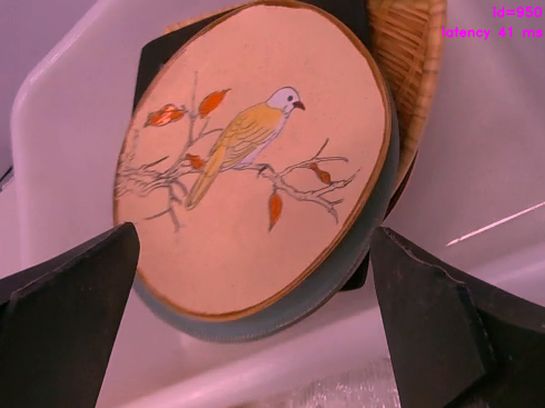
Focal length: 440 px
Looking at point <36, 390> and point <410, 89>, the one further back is point <410, 89>.
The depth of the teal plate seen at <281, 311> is 23.4 centimeters.
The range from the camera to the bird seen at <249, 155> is 27.2 centimeters.
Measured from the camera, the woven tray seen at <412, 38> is 24.4 centimeters away.
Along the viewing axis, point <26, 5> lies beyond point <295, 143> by 22.2 centimeters.
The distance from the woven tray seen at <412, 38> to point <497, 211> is 11.6 centimeters.
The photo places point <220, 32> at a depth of 29.8 centimeters.
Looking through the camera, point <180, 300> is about 26.7 centimeters away.
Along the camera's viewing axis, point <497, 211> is 26.2 centimeters out.
